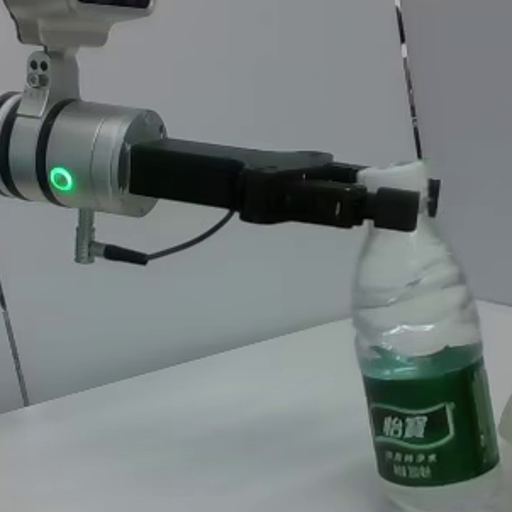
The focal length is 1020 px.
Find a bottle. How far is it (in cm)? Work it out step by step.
Pixel: (414, 306)
Edge pixels: (357, 360), (480, 342)
Size in pixels = √((480 − 357)² + (360 − 342)²) = 124 px
Actual size ≈ 5.8 cm
Distance from the camera = focal length × actual size ÷ size in pixels = 1020 × 5.8 ÷ 124 = 47.7 cm
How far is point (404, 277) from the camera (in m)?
0.474
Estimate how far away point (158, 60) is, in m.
0.875
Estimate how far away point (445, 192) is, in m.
0.946
